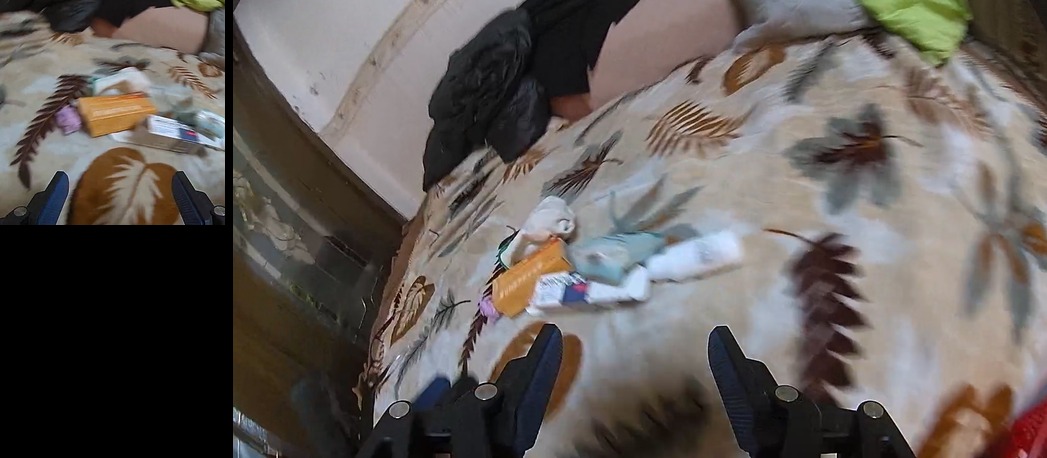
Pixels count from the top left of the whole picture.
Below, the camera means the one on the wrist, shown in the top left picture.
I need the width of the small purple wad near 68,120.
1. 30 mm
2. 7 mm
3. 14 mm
1
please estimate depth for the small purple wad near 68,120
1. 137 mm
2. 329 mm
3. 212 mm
3
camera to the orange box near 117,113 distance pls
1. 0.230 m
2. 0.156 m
1
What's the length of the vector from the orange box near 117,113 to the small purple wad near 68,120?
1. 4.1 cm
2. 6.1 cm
2
